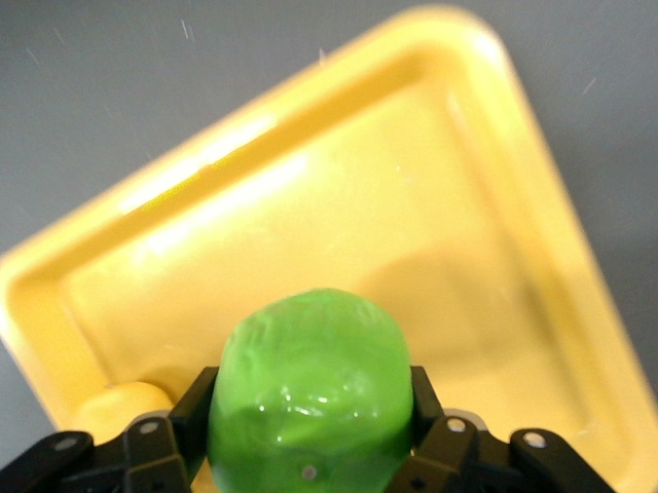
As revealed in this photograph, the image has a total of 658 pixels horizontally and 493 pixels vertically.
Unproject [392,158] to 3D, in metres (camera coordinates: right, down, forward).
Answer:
(0.032, -0.048, 0.213)

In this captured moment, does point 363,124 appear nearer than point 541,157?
No

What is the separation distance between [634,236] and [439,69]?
129 millimetres

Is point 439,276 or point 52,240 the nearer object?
point 439,276

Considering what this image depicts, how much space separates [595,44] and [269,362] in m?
0.20

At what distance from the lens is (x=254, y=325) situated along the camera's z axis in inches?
5.49

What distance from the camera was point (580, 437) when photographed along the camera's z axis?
0.714 ft

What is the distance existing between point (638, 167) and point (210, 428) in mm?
222

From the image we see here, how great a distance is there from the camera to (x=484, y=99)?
0.598 feet

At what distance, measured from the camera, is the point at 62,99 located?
0.24 metres

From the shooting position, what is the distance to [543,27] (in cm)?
18.8

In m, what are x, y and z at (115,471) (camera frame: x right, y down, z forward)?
(-0.056, 0.058, 0.102)

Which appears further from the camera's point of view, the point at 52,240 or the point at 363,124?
the point at 52,240

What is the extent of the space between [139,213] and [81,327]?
102 mm

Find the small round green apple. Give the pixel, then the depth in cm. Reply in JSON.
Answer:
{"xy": [309, 385], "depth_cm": 11.9}

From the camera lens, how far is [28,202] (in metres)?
0.26

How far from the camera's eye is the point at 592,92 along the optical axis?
0.19m

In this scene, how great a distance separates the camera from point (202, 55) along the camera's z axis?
0.22 metres
